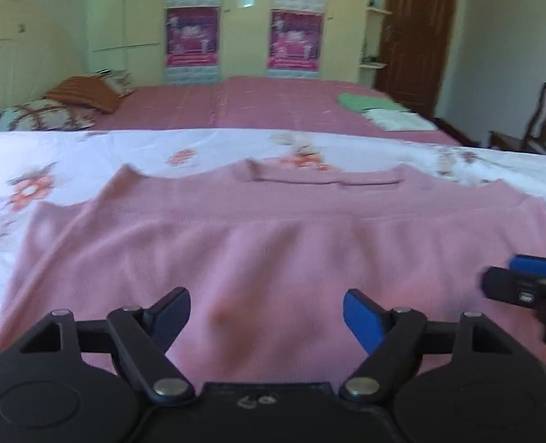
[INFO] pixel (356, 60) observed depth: 2.24 metres
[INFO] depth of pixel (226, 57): 2.10 metres
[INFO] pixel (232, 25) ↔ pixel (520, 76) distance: 2.32 metres
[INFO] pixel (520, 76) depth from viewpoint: 1.87 metres
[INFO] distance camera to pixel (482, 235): 0.25 metres
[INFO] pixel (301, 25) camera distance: 2.03 metres
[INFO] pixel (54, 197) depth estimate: 0.26 metres
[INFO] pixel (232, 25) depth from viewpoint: 1.97 metres
